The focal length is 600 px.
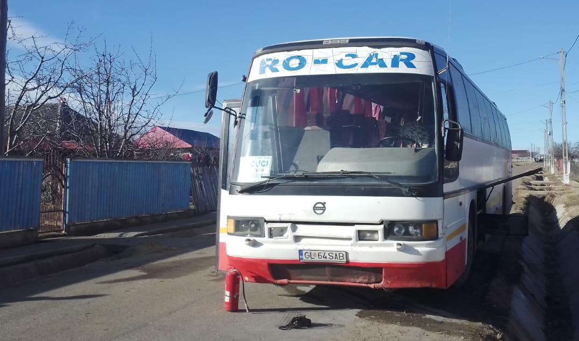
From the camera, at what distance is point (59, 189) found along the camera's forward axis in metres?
14.4

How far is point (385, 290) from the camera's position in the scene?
7.61 metres

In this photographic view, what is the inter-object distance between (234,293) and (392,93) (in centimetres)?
296

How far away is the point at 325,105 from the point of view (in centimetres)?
691

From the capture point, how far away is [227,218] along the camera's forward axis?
694cm

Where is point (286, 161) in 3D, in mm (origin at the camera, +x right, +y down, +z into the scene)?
(-31, -104, 6816)

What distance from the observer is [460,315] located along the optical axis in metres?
7.46

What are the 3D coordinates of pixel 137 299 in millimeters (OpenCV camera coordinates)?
(-1986, 1687, 8154)

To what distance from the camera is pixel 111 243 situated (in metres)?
13.1

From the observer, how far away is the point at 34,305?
7862 millimetres

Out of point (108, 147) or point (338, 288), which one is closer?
point (338, 288)

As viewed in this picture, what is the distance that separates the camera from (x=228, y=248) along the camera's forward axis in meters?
6.92

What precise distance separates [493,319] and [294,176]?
3214mm

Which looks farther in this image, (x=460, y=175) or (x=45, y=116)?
(x=45, y=116)

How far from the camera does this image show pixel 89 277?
9975mm

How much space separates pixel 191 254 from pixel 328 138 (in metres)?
6.50

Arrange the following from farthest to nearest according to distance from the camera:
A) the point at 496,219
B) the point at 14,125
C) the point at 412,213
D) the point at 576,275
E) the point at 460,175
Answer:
the point at 14,125, the point at 576,275, the point at 496,219, the point at 460,175, the point at 412,213

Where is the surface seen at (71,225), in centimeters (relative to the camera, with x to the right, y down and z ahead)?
(-495, 125, 1433)

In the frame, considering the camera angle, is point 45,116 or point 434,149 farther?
point 45,116

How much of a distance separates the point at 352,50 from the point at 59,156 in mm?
9869

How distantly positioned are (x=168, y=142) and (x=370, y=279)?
18.2 meters

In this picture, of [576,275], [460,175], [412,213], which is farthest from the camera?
[576,275]

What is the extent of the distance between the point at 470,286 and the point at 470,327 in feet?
9.47
